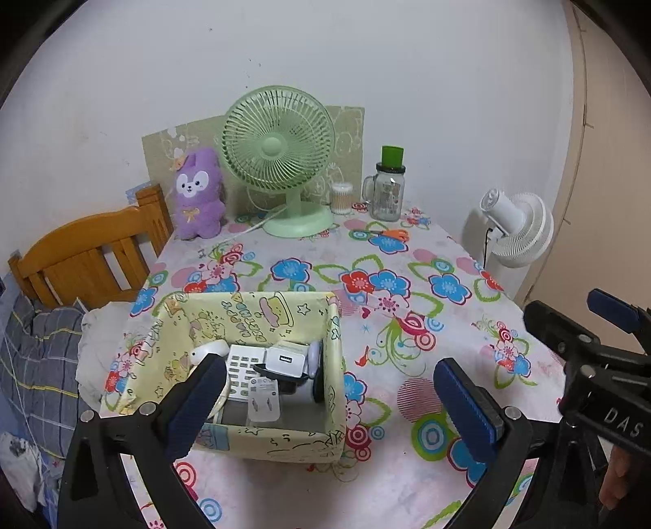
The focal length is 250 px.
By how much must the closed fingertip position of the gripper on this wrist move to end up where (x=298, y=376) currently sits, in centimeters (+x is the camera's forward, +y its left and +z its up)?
(11.0, 3.0, -5.8)

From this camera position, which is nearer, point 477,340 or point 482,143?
point 477,340

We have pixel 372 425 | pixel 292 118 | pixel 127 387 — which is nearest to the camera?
pixel 127 387

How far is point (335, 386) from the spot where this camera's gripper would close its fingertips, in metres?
0.066

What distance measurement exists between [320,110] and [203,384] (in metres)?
0.431

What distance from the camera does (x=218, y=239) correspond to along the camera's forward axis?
0.548 metres

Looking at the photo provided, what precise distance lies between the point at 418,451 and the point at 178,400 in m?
0.244

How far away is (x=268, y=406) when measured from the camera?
19.4 cm

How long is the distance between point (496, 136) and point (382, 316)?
2.667ft

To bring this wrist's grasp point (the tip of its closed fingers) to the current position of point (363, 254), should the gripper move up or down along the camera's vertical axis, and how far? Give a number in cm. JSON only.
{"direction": "up", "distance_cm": 9.3}

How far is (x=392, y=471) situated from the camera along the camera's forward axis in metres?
0.195

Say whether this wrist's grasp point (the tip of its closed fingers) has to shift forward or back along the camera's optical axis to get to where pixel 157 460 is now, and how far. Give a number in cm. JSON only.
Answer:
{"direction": "back", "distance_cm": 8.8}

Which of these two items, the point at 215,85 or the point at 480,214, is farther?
the point at 480,214

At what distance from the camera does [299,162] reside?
407mm

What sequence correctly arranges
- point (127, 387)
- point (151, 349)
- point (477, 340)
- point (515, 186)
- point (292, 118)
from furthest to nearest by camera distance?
point (515, 186) → point (292, 118) → point (477, 340) → point (151, 349) → point (127, 387)

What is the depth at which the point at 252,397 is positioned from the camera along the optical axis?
200mm

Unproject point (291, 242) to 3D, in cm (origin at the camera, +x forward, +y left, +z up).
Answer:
(52.9, 7.8, 9.0)

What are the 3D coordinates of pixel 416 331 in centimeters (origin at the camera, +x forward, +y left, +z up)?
(33.6, -12.6, -6.7)

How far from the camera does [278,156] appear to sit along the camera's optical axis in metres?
0.388

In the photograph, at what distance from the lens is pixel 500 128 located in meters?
0.597

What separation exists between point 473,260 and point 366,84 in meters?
0.515

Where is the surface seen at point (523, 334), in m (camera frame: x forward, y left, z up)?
(0.318, -0.328, -0.083)

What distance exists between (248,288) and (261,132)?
27.3cm

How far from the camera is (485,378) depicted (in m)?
0.269

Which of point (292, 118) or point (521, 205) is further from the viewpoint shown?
point (521, 205)

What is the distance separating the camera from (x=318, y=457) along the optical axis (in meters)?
0.168

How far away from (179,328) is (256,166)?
0.307 meters
